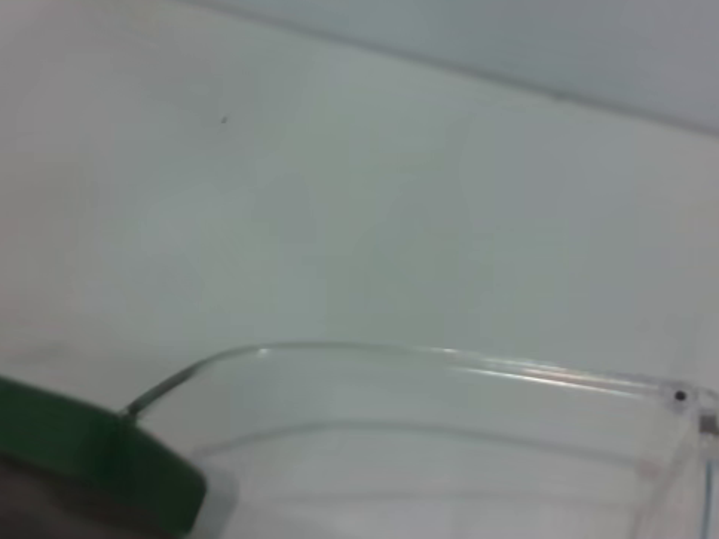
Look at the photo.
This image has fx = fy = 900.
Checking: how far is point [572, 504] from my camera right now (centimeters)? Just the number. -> 24.7
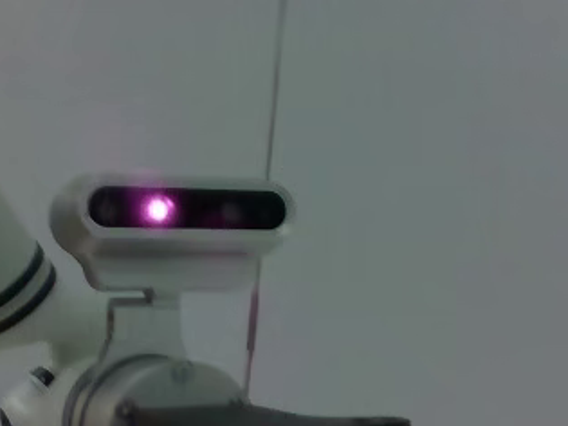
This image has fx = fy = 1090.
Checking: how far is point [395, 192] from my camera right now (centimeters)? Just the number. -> 77.2
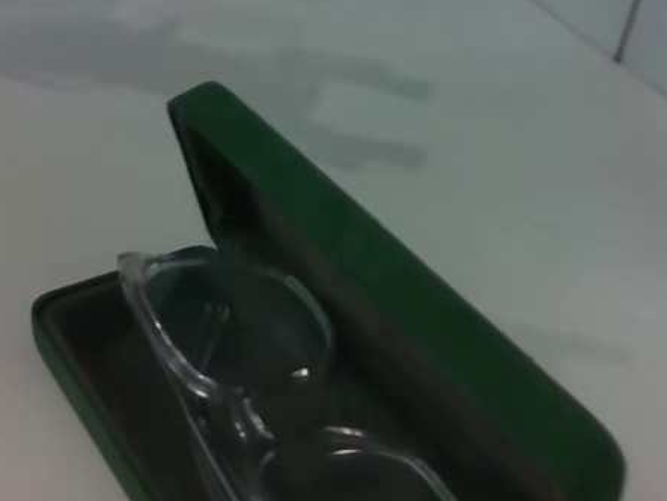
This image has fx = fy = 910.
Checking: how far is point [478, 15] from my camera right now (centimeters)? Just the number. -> 48.3
